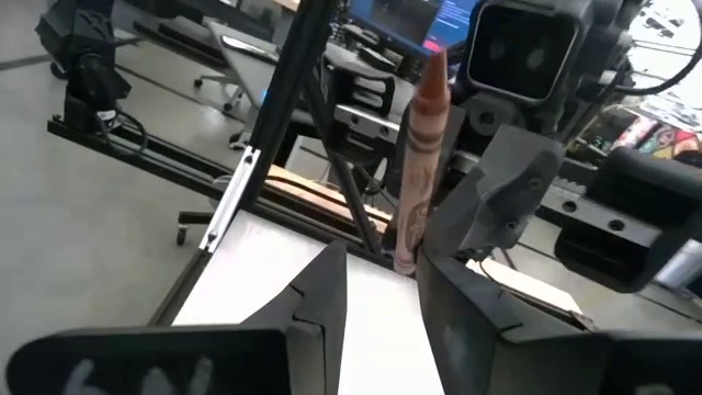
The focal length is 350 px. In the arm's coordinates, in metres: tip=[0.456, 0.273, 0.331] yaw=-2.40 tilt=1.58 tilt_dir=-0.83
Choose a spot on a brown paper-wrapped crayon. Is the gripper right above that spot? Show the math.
Brown paper-wrapped crayon: at (430, 104)
Spot straight below the gripper: (389, 259)
Gap right in the picture ≈ -0.013 m, ignoring height (the point only appears right of the landing spot because of the viewpoint)
Gap up in the picture ≈ -0.013 m, ignoring height (the point only appears above the landing spot because of the viewpoint)
Picture right, in the arm's axes = (cos(yaw), sin(yaw)) = (cos(-2.40), sin(-2.40)) = (-0.737, -0.675)
Picture up, in the arm's axes = (-sin(yaw), cos(yaw)) = (0.675, -0.737)
Move = gap right × picture right + gap up × picture up = -0.013 × (-0.737, -0.675) + (-0.013) × (0.675, -0.737) = (0.001, 0.018) m
New position = tip + move = (0.456, 0.273) + (0.001, 0.018) = (0.457, 0.291) m
Distance to move = √(0.001² + 0.018²) = 0.018 m
Lined up (within 0.02 m)? 0.018 < 0.02, so yes
